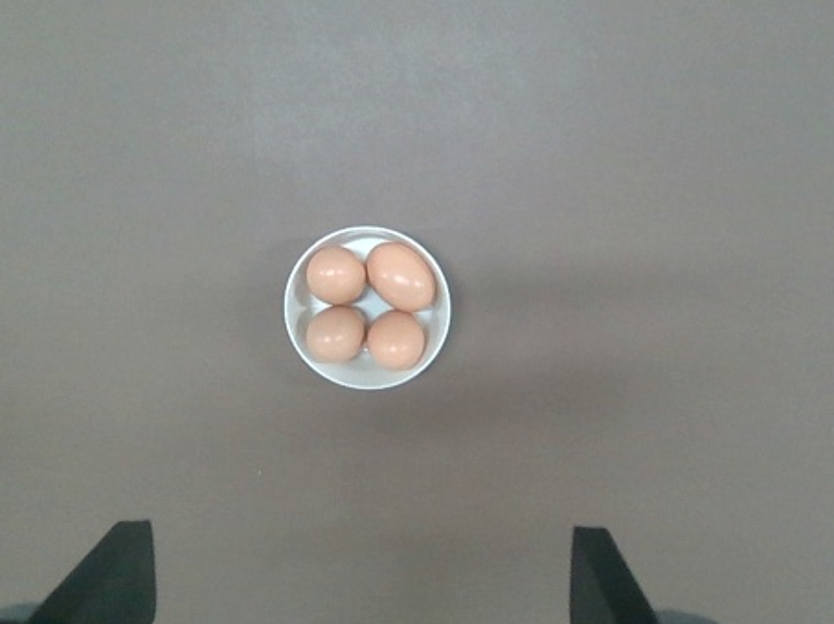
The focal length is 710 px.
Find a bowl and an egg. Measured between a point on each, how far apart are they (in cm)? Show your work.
Bowl: at (360, 373), depth ≈ 52.4 cm
Egg: at (401, 274), depth ≈ 50.5 cm
Gap in the image plane ≈ 7.9 cm
Depth gap = 52.4 - 50.5 = 1.9 cm
Total distance = √(gap in the image plane² + depth gap²) = √(7.9² + 1.9²) = 8.1 cm
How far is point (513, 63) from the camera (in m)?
0.52
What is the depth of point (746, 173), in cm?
53.2
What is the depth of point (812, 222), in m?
0.54
